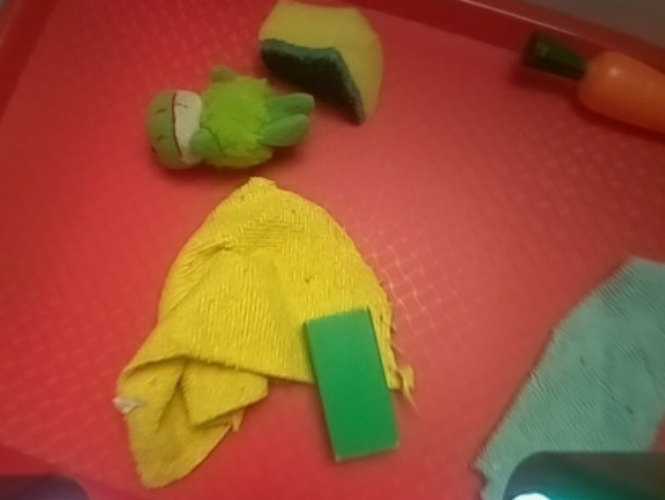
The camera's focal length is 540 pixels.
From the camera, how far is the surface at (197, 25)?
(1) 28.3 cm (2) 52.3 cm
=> (1) 28.3 cm
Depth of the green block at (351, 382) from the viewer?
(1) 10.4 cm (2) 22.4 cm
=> (2) 22.4 cm
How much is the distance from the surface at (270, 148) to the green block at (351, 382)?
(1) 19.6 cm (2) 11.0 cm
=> (2) 11.0 cm
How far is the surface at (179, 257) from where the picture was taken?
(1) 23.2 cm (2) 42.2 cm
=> (1) 23.2 cm
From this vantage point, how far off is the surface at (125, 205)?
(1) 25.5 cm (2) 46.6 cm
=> (1) 25.5 cm
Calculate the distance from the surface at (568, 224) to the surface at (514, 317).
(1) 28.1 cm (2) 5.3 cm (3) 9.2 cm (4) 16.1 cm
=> (2) 5.3 cm
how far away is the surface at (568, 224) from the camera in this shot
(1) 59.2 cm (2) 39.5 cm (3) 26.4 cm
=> (3) 26.4 cm
